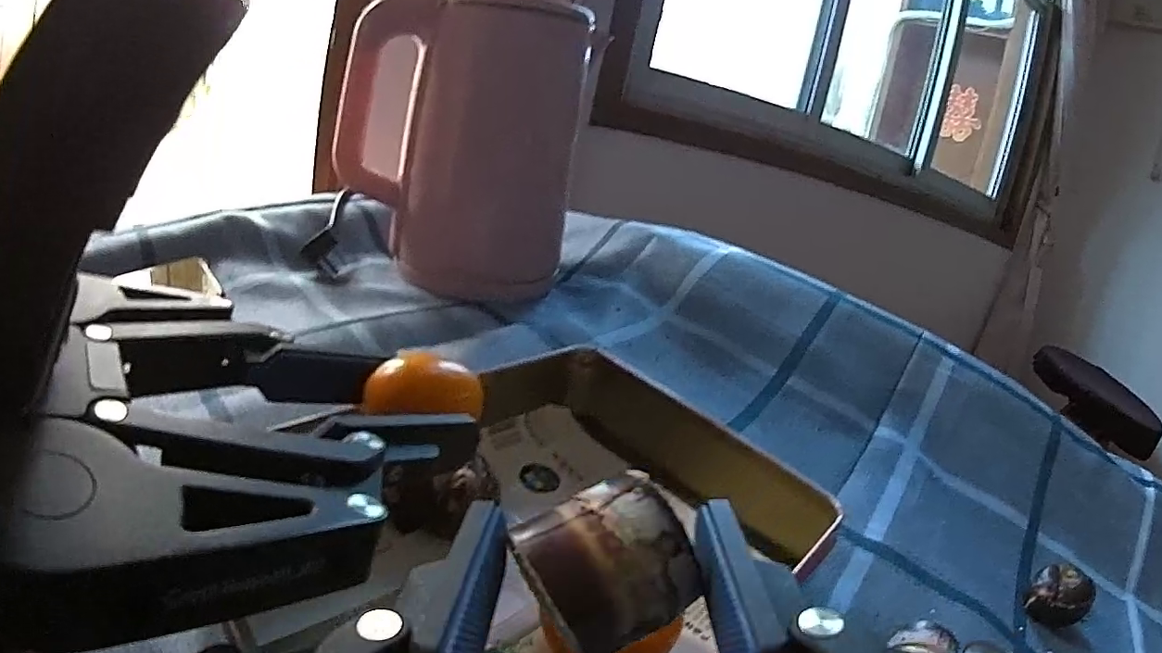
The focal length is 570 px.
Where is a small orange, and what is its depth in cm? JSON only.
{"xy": [414, 383], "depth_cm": 16.4}
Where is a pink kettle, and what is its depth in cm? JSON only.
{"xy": [475, 195], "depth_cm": 38.6}
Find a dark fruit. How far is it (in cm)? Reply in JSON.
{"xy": [1057, 601], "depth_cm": 20.5}
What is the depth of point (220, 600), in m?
0.072
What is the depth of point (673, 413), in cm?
25.4
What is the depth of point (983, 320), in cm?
201.3
